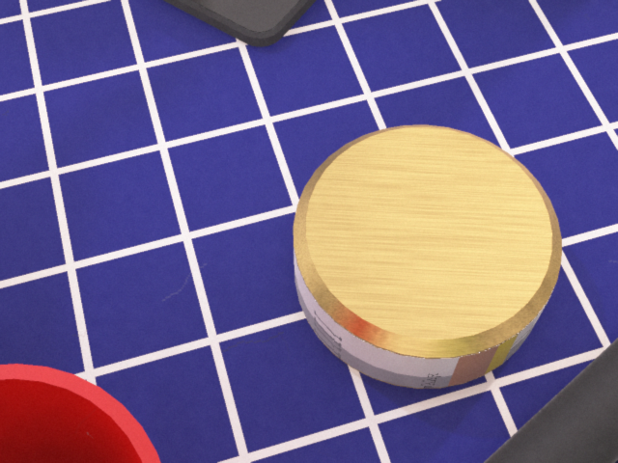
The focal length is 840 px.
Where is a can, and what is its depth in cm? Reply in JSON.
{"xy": [424, 255], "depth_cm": 25.8}
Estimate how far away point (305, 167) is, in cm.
31.6
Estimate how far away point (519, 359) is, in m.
0.278
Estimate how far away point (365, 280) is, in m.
0.253
